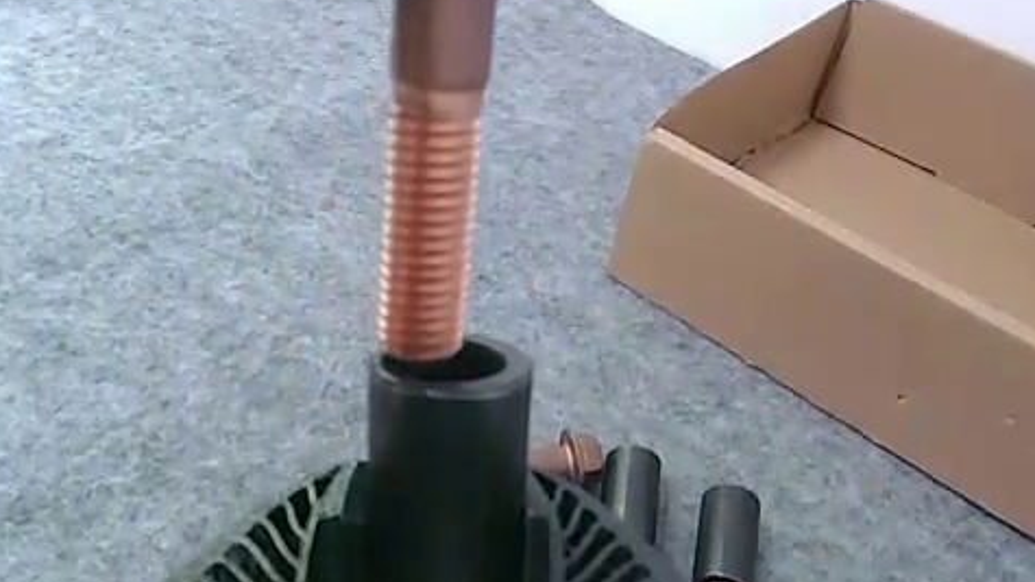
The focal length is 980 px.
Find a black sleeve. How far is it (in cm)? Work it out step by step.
Pixel: (447, 513)
Edges: (364, 495), (525, 507)
Size in the image = sqrt((525 - 364)**2 + (507 - 495)**2) = 161 px
Real size ~ 2.0 cm
Depth = focal length * real size / size in the image = 980 * 2.0 / 161 = 12.2 cm
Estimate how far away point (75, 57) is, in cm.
44.5
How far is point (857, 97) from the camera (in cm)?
47.6
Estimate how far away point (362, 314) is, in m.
0.355
